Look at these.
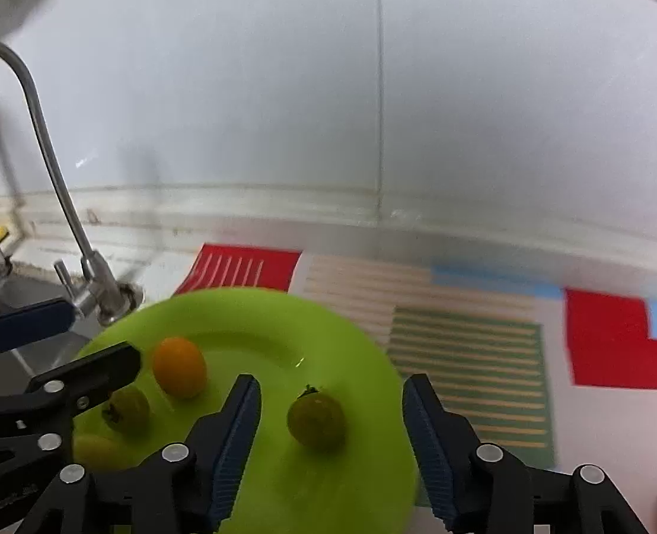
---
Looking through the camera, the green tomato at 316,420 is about 15.8 cm away.
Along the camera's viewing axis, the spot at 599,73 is 16.2 cm out.
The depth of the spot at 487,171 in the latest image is 23.0 cm.
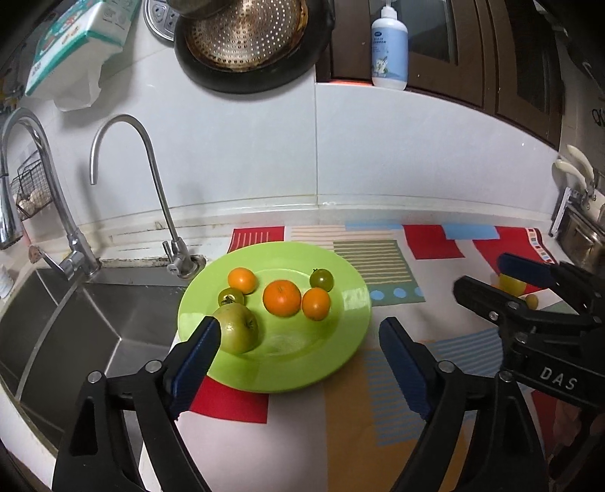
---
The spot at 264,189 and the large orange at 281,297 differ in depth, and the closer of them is the large orange at 281,297.
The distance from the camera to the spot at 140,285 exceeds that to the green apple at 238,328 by 13.8 cm.
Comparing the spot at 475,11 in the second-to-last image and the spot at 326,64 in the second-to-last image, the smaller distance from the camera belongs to the spot at 475,11 in the second-to-last image.
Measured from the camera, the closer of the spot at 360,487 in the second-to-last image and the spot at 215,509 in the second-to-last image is the spot at 215,509 in the second-to-last image.
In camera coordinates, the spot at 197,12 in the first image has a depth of 20.4 cm.
